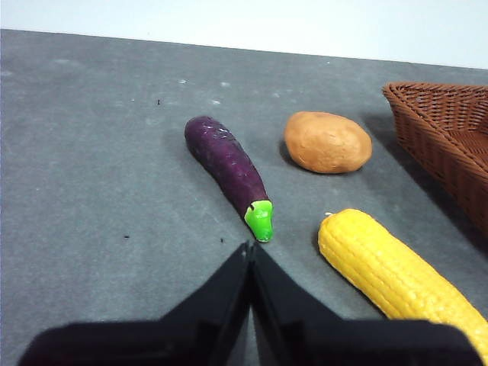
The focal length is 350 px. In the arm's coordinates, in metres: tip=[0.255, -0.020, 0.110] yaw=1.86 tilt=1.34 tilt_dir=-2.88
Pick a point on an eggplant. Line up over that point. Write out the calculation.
Eggplant: pixel (214, 146)
Spot straight below the gripper: below the picture
Gap right in the picture ≈ -0.026 m
Gap up in the picture ≈ 0.190 m
Picture right, in the arm's axes = (cos(yaw), sin(yaw)) = (cos(1.86), sin(1.86)) = (-0.285, 0.958)
Picture up, in the arm's axes = (-sin(yaw), cos(yaw)) = (-0.958, -0.285)
Move = gap right · picture right + gap up · picture up = -0.026 · (-0.285, 0.958) + 0.190 · (-0.958, -0.285) = (-0.175, -0.079) m
New position = tip + move = (0.255, -0.020) + (-0.175, -0.079) = (0.080, -0.099) m
Length of the move = √((-0.175)² + (-0.079)²) = 0.192 m
Lined up before moving (within 0.02 m)? 0.192 ≥ 0.02, so no
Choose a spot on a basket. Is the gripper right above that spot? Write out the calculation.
Basket: pixel (453, 117)
Spot straight below the gripper: below the picture
Gap right in the picture ≈ 0.280 m
Gap up in the picture ≈ 0.341 m
Picture right, in the arm's axes = (cos(yaw), sin(yaw)) = (cos(1.86), sin(1.86)) = (-0.285, 0.958)
Picture up, in the arm's axes = (-sin(yaw), cos(yaw)) = (-0.958, -0.285)
Move = gap right · picture right + gap up · picture up = 0.280 · (-0.285, 0.958) + 0.341 · (-0.958, -0.285) = (-0.406, 0.171) m
New position = tip + move = (0.255, -0.020) + (-0.406, 0.171) = (-0.151, 0.151) m
Length of the move = √((-0.406)² + 0.171²) = 0.441 m
Lined up (within 0.02 m)? 0.441 ≥ 0.02, so no
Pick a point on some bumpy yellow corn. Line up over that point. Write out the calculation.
Bumpy yellow corn: pixel (397, 280)
Spot straight below the gripper: below the picture
Gap right in the picture ≈ 0.101 m
Gap up in the picture ≈ 0.052 m
Picture right, in the arm's axes = (cos(yaw), sin(yaw)) = (cos(1.86), sin(1.86)) = (-0.285, 0.958)
Picture up, in the arm's axes = (-sin(yaw), cos(yaw)) = (-0.958, -0.285)
Move = gap right · picture right + gap up · picture up = 0.101 · (-0.285, 0.958) + 0.052 · (-0.958, -0.285) = (-0.079, 0.082) m
New position = tip + move = (0.255, -0.020) + (-0.079, 0.082) = (0.176, 0.062) m
Length of the move = √((-0.079)² + 0.082²) = 0.114 m
Lined up before moving (within 0.02 m)? 0.114 ≥ 0.02, so no
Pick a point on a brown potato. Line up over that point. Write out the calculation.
Brown potato: pixel (325, 142)
Spot straight below the gripper: below the picture
Gap right in the picture ≈ 0.081 m
Gap up in the picture ≈ 0.209 m
Picture right, in the arm's axes = (cos(yaw), sin(yaw)) = (cos(1.86), sin(1.86)) = (-0.285, 0.958)
Picture up, in the arm's axes = (-sin(yaw), cos(yaw)) = (-0.958, -0.285)
Move = gap right · picture right + gap up · picture up = 0.081 · (-0.285, 0.958) + 0.209 · (-0.958, -0.285) = (-0.223, 0.018) m
New position = tip + move = (0.255, -0.020) + (-0.223, 0.018) = (0.032, -0.002) m
Length of the move = √((-0.223)² + 0.018²) = 0.224 m
Lined up before moving (within 0.02 m)? 0.224 ≥ 0.02, so no
